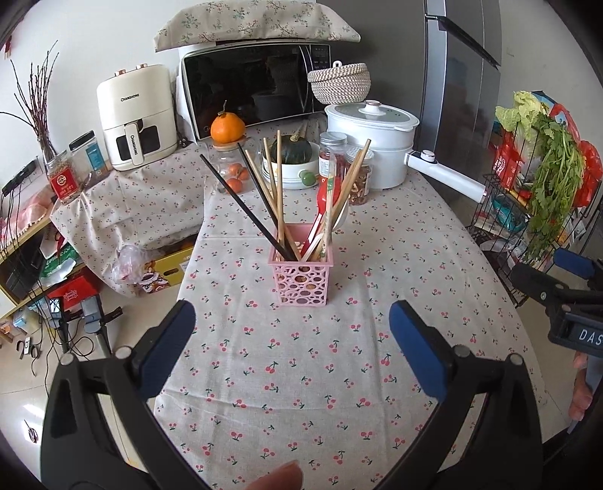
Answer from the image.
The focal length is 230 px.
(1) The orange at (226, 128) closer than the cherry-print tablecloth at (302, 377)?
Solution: No.
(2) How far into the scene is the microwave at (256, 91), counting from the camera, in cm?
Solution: Approx. 55.3 centimetres.
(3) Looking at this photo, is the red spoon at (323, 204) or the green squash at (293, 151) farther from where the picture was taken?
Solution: The green squash.
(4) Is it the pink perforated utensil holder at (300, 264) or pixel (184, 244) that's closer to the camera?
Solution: The pink perforated utensil holder at (300, 264).
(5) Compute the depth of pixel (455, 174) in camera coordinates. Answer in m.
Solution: Approx. 0.398 metres.
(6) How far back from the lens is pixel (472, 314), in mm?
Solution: Approx. 277 millimetres.
